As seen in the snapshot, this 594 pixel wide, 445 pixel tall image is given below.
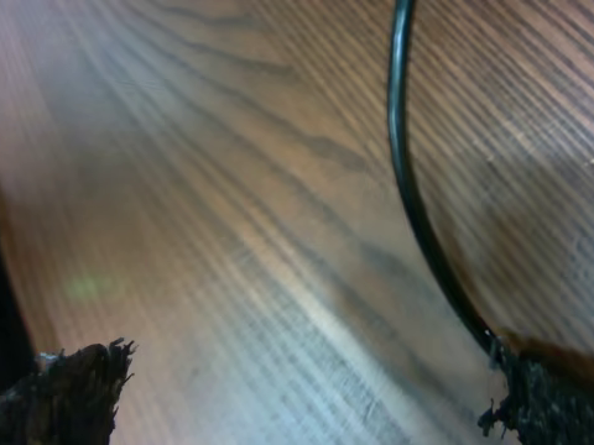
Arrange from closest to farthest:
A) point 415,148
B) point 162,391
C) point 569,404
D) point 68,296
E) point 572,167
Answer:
point 569,404, point 572,167, point 415,148, point 162,391, point 68,296

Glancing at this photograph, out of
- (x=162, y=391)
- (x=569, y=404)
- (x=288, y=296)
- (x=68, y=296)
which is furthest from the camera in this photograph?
(x=68, y=296)

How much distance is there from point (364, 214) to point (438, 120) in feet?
0.121

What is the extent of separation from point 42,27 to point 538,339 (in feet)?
0.958

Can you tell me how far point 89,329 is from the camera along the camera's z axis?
0.202 m

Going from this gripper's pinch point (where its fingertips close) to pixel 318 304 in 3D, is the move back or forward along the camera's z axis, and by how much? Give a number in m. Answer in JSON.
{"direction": "forward", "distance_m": 0.043}

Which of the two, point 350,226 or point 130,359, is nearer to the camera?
point 350,226

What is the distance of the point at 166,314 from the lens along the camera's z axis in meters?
0.175

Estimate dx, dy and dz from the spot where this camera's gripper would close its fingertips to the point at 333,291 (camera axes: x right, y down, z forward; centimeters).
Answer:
(0.7, -1.1, 4.0)

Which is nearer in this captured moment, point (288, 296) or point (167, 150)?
point (288, 296)

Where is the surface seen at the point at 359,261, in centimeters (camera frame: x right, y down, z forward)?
(2.1, 1.3, 13.1)

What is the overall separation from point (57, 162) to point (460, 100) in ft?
0.686

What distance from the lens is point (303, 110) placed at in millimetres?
144

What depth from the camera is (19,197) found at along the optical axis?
243 mm

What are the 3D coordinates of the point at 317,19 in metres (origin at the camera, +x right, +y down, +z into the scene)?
(0.008, -0.073, 0.144)

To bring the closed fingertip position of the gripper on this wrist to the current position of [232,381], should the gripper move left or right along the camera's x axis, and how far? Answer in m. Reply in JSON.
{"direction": "left", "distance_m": 0.030}

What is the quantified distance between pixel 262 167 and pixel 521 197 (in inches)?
3.49

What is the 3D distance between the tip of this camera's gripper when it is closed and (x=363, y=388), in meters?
0.041

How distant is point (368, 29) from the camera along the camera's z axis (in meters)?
0.133

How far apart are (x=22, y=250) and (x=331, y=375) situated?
202 millimetres

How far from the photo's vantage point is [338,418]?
0.132m

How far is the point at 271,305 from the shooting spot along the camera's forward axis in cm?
14.8

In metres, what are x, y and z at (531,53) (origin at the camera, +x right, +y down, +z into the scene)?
(0.065, -0.047, 0.107)

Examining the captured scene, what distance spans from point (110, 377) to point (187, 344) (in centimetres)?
7.7

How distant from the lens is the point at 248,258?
0.154 m

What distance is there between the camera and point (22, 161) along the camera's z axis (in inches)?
9.60

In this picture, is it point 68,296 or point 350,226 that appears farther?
point 68,296
